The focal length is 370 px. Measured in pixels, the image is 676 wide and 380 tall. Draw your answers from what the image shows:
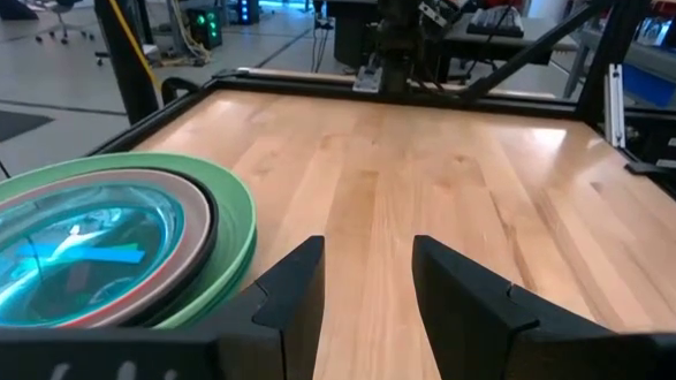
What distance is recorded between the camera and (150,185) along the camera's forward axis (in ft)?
1.068

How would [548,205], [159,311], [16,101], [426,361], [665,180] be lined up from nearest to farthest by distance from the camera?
[159,311] → [426,361] → [548,205] → [665,180] → [16,101]

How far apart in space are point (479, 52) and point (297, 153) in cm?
80.1

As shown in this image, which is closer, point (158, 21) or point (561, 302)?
point (561, 302)

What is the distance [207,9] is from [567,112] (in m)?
5.023

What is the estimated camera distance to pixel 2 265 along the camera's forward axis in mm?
252

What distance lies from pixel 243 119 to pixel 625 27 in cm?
65.8

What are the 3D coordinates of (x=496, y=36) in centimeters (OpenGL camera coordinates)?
(45.7, 44.2, -107.5)

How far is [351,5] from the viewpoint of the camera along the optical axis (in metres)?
1.190

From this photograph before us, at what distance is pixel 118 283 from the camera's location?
24.5 centimetres

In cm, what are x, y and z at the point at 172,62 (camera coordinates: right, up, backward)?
(-189.7, 145.5, -423.9)

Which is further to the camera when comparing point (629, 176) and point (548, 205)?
point (629, 176)

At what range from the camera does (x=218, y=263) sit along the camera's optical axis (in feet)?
0.870

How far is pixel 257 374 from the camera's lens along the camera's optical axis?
47 mm

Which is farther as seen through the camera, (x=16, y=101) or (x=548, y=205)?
(x=16, y=101)

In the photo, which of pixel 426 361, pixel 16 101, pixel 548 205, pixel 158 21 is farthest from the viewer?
pixel 158 21

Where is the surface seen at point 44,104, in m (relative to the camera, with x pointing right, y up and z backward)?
(-2.461, 0.719, -3.075)

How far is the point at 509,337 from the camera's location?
0.056 metres

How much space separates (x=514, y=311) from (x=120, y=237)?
0.992 feet

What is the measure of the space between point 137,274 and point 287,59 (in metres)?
4.377

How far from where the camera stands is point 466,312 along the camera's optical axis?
7.0 centimetres

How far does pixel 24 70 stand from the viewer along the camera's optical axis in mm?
3848

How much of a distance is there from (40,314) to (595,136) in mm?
777
